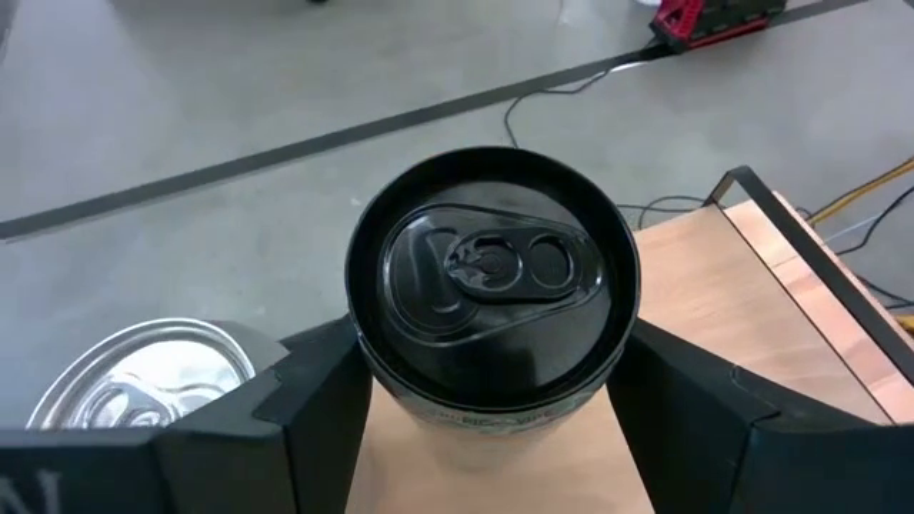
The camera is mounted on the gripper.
the black-topped can at column 493, row 306 how wide
A) 5.6cm B) 22.7cm C) 8.9cm D) 14.2cm
A
What's the z-distance of the black-topped can at column 493, row 306 from the camera?
A) 8.6cm B) 6.2cm
A
